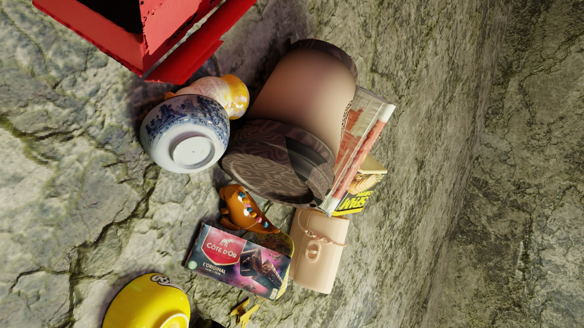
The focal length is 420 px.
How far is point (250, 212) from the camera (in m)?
0.616
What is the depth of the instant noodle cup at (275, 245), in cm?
73.9
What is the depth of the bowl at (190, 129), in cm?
51.8
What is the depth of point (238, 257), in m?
0.639
